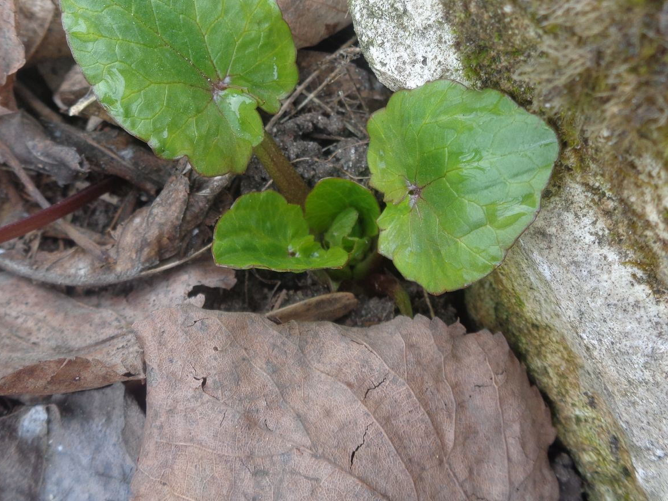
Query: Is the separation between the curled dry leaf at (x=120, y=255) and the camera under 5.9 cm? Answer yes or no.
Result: No.
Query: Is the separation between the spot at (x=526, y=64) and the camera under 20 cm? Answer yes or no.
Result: Yes.
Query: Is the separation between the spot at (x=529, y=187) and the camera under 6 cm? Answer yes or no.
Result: No.
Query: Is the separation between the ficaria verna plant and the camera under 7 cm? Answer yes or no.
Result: No.
